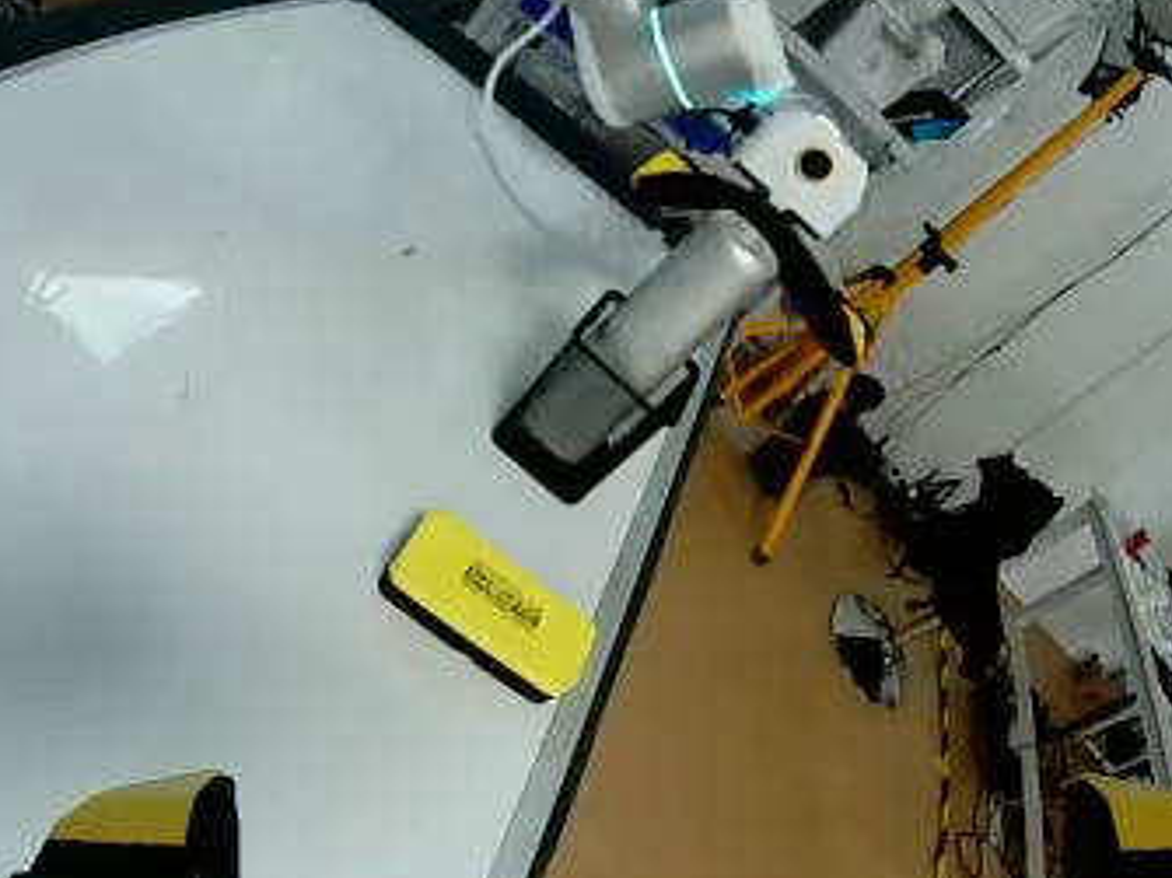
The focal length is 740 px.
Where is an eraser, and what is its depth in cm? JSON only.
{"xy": [491, 596], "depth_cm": 35.8}
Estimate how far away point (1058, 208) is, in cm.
214.3
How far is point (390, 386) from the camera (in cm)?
42.2
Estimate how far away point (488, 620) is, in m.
0.351
